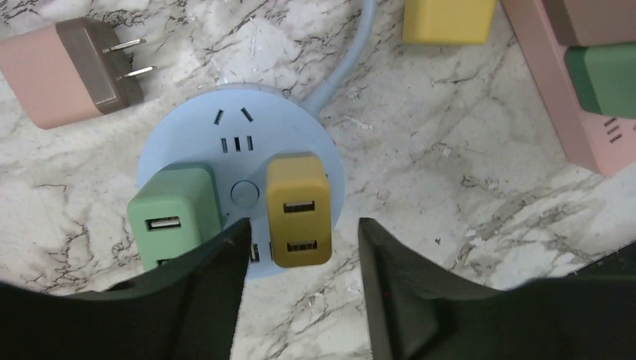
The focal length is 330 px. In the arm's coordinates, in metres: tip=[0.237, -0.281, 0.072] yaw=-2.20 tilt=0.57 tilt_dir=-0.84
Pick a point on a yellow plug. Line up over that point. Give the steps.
Yellow plug: at (298, 191)
Spot straight below the gripper: (305, 224)
Gap right in the image ≈ -0.003 m
Gap up in the image ≈ 0.021 m
Image right, in the arm's axes = (cos(yaw), sin(yaw)) = (cos(-2.20), sin(-2.20)) = (-0.589, -0.808)
Image up, in the arm's axes = (-sin(yaw), cos(yaw)) = (0.808, -0.589)
Move = gap right × image right + gap up × image up = -0.003 × (-0.589, -0.808) + 0.021 × (0.808, -0.589) = (0.019, -0.010) m
New position = tip + move = (0.237, -0.281) + (0.019, -0.010) = (0.256, -0.291) m
Distance to move = √(0.019² + (-0.010)²) = 0.021 m
Lined up to begin with (within 0.02 m)? 0.021 ≥ 0.02, so no
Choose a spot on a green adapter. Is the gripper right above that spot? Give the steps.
Green adapter: at (173, 206)
Spot straight below the gripper: (305, 224)
Gap right in the image ≈ -0.051 m
Gap up in the image ≈ 0.017 m
Image right, in the arm's axes = (cos(yaw), sin(yaw)) = (cos(-2.20), sin(-2.20)) = (-0.589, -0.808)
Image up, in the arm's axes = (-sin(yaw), cos(yaw)) = (0.808, -0.589)
Move = gap right × image right + gap up × image up = -0.051 × (-0.589, -0.808) + 0.017 × (0.808, -0.589) = (0.044, 0.031) m
New position = tip + move = (0.237, -0.281) + (0.044, 0.031) = (0.281, -0.250) m
Distance to move = √(0.044² + 0.031²) = 0.054 m
Lined up (within 0.02 m)? 0.054 ≥ 0.02, so no
